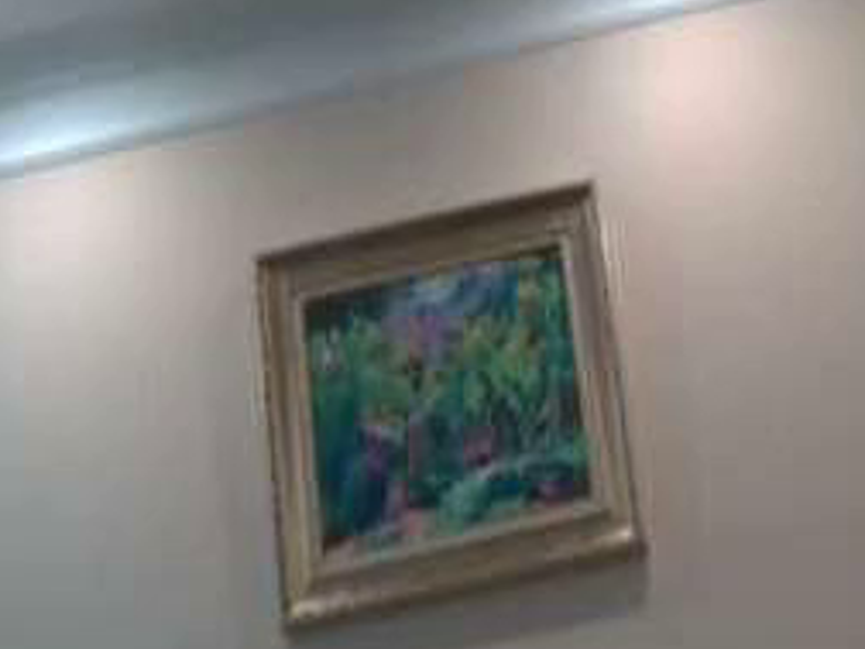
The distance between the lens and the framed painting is 2.45 m.
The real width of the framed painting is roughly 0.78 m.
